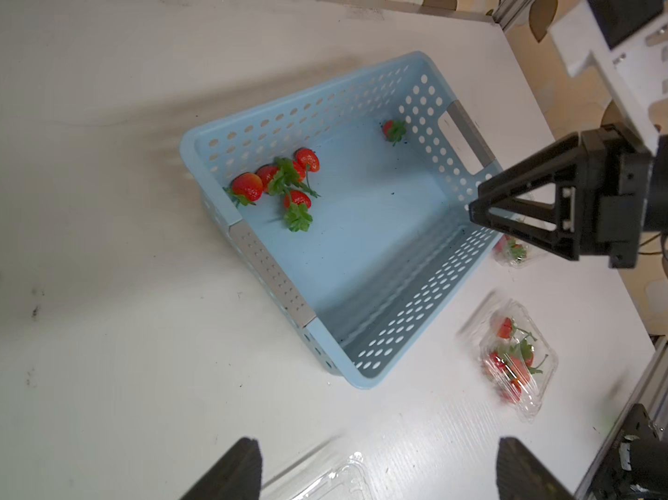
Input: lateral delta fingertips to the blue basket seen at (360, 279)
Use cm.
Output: left by 2.0
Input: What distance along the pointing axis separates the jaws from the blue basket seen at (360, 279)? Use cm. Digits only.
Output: 23.3
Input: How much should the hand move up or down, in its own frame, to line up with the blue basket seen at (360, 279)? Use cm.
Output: down by 6.4
